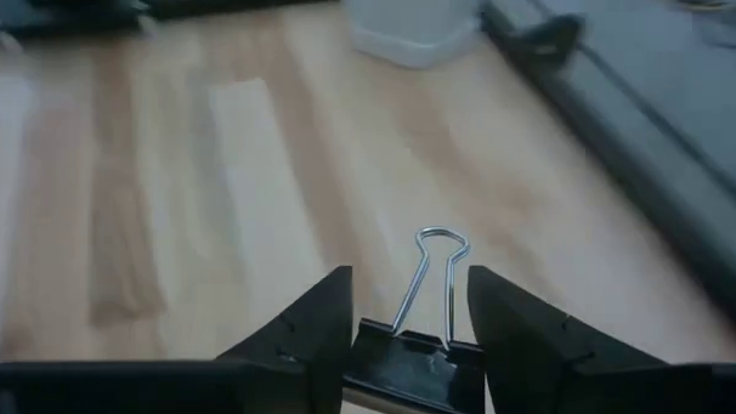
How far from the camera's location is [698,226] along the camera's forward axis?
251 millimetres

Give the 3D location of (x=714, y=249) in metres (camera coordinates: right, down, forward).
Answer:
(0.219, 0.027, 0.242)

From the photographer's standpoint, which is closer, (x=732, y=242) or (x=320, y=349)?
(x=320, y=349)

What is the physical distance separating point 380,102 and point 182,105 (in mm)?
153

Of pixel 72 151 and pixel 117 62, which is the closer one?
pixel 72 151

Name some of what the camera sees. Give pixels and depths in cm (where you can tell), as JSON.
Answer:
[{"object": "silver wire handle", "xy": [435, 266]}, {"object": "black binder clip", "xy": [415, 366], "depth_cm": 9.3}]

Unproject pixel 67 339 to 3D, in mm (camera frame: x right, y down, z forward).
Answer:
(-156, 69, 202)

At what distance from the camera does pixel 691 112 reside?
1.062 ft

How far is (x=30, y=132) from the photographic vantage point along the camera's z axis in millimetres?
278

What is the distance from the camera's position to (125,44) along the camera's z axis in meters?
0.34

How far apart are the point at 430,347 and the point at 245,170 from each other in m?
0.21

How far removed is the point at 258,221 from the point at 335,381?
0.594 ft

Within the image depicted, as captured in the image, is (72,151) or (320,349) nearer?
(320,349)

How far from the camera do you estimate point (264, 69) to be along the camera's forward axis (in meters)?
0.33

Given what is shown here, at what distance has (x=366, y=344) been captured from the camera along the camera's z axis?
0.318 ft

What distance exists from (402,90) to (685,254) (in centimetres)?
23.1

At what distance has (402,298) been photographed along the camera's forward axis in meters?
0.22

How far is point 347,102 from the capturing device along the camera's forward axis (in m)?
0.31
